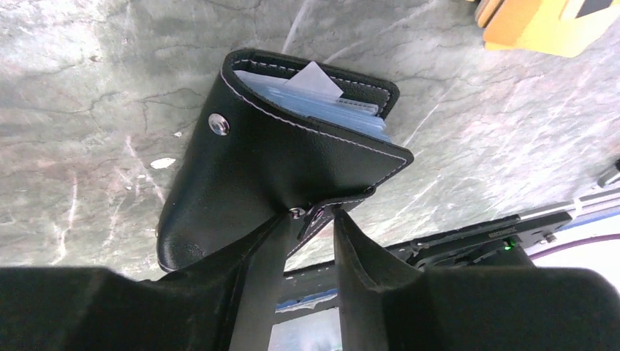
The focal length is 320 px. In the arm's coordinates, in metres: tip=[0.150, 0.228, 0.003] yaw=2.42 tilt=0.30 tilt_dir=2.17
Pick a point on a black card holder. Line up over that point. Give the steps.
Black card holder: at (287, 161)
Where the gripper would land: (303, 213)
Gap right in the picture ≈ -0.006 m
Gap up in the picture ≈ 0.052 m
Picture right, in the arm's axes = (cos(yaw), sin(yaw)) = (cos(2.42), sin(2.42)) = (-0.751, 0.661)
Picture up, in the arm's axes = (-sin(yaw), cos(yaw)) = (-0.661, -0.751)
Move = gap right × picture right + gap up × picture up = -0.006 × (-0.751, 0.661) + 0.052 × (-0.661, -0.751) = (-0.030, -0.043) m
Target = tip + move = (0.150, 0.228) + (-0.030, -0.043) = (0.120, 0.185) m
Length of the move = √((-0.030)² + (-0.043)²) = 0.052 m
Already lined up (within 0.02 m)? 0.052 ≥ 0.02, so no
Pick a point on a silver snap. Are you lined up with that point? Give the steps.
Silver snap: at (218, 123)
Where the gripper would land: (303, 213)
Gap right in the picture ≈ -0.023 m
Gap up in the picture ≈ 0.070 m
Picture right, in the arm's axes = (cos(yaw), sin(yaw)) = (cos(2.42), sin(2.42)) = (-0.751, 0.661)
Picture up, in the arm's axes = (-sin(yaw), cos(yaw)) = (-0.661, -0.751)
Move = gap right × picture right + gap up × picture up = -0.023 × (-0.751, 0.661) + 0.070 × (-0.661, -0.751) = (-0.029, -0.068) m
Target = tip + move = (0.150, 0.228) + (-0.029, -0.068) = (0.121, 0.160) m
Length of the move = √((-0.029)² + (-0.068)²) = 0.074 m
Lined up (within 0.02 m)? 0.074 ≥ 0.02, so no
